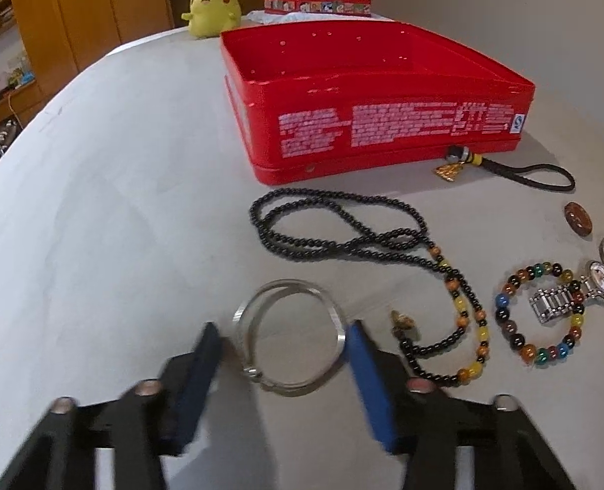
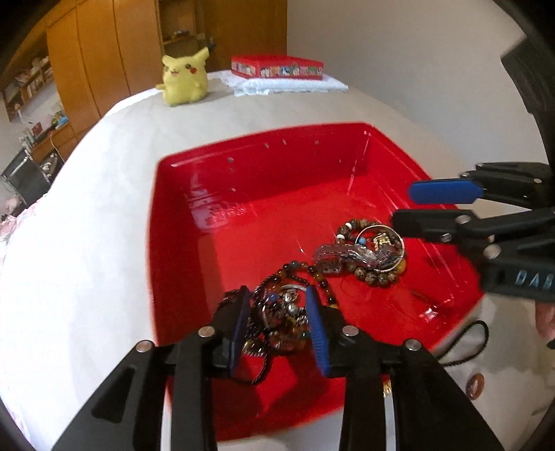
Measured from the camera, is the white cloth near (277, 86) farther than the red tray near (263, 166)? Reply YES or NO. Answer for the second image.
YES

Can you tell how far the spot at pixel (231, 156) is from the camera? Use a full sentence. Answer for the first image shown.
Looking through the camera, the spot at pixel (231, 156) is about 20.8 cm away.

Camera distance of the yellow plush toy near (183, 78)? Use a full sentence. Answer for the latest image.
The depth of the yellow plush toy near (183, 78) is 37.7 cm.

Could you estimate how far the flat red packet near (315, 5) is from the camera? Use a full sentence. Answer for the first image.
The flat red packet near (315, 5) has a depth from the camera of 59.8 cm.

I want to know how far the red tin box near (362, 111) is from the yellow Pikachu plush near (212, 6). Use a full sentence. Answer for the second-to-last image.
The actual distance between the red tin box near (362, 111) and the yellow Pikachu plush near (212, 6) is close to 61.8 cm.

